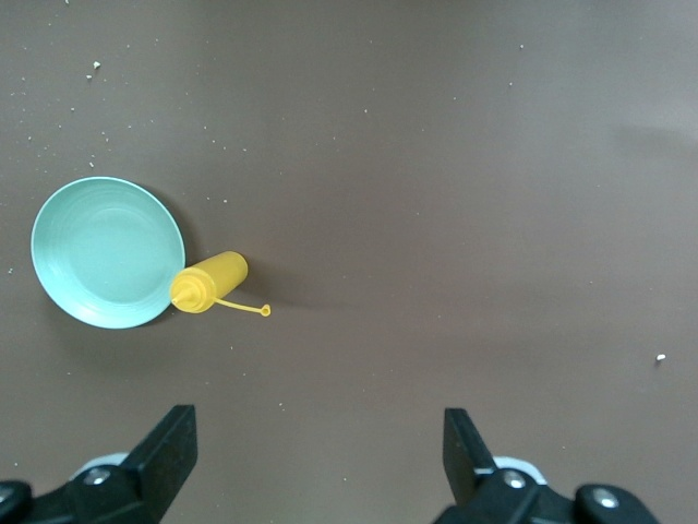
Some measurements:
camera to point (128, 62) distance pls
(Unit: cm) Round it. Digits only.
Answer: 52
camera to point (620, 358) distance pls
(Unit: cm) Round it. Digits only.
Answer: 59
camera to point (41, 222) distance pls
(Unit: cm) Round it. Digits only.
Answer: 53
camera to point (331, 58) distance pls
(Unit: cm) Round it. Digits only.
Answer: 52
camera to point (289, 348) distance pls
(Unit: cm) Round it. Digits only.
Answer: 59
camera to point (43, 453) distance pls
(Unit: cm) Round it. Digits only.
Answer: 62
